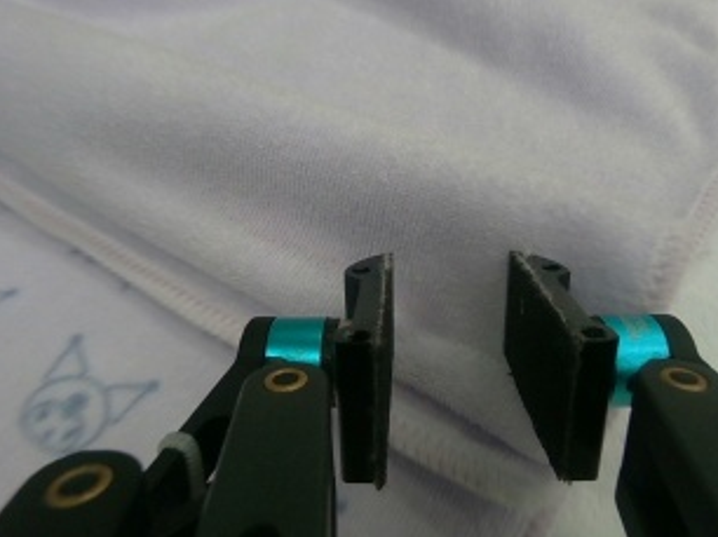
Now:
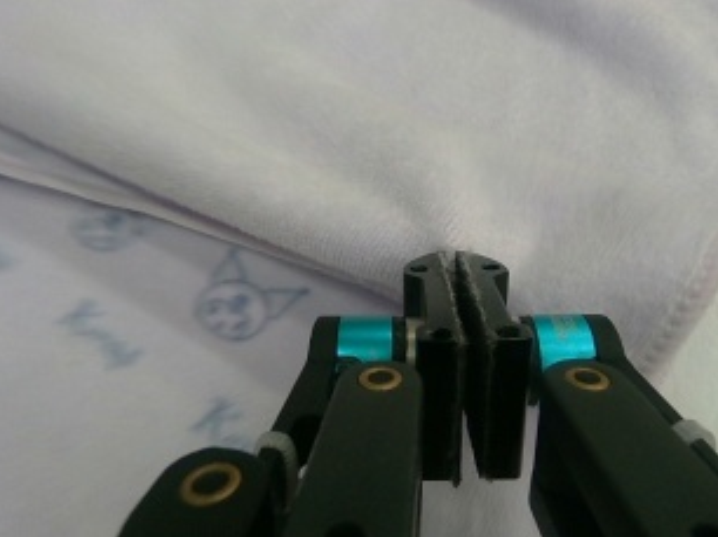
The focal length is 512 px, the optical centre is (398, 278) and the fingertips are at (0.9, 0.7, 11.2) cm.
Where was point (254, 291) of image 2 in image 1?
[95, 389]
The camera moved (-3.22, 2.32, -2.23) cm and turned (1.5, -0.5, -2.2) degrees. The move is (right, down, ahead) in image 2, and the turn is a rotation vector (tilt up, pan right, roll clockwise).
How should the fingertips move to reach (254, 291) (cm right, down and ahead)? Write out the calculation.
In image 1: (95, 389)
Lens distortion: small
Without the rotation = (95, 389) rotated by (-1.5, 0.5, 2.2) degrees = (95, 391)
Shift in x = 95 - 254 = -159 px
Pixels from centre = 95 - 398 = -303 px
Depth = (focal length * move right - pixels from centre * move ahead) / shift = (512 * (-3.22) - (-303) * (-2.23)) / (-159) = (-1648.64 - 675.69) / (-159) = -2324.33 / (-159) = 14.6 cm
Right of the camera = (x - centre x) * depth / focal length = (254 - 398) * 14.6 / 512 = -4.1 cm
Down from the camera = (y - centre y) * depth / focal length = (291 - 278) * 14.6 / 512 = 0.4 cm
From the fingertips = (right, down, depth) - fingertips = (-4.1, 0.4, 14.6) - (0.9, 0.7, 11.2) = (-5.0, -0.3, 3.4) cm
If I closed now, would that point be between the fingertips? no
